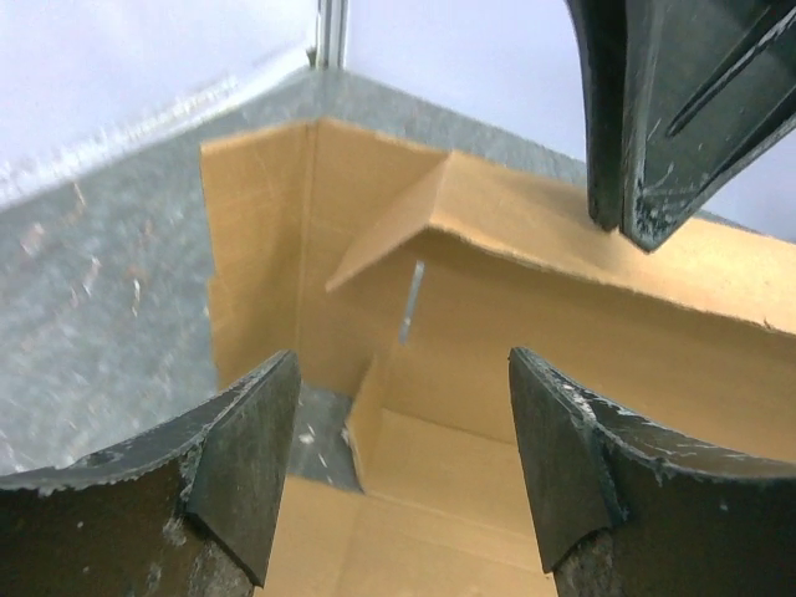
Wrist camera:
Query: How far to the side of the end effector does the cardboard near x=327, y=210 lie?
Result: 37mm to the left.
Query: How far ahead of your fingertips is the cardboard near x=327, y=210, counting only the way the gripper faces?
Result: Roughly 115mm.
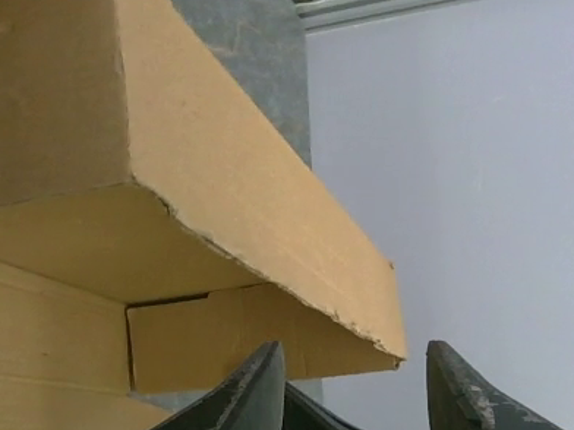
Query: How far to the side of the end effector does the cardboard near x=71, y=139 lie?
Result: 57mm to the left.
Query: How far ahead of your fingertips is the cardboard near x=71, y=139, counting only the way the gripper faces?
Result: Roughly 17mm.
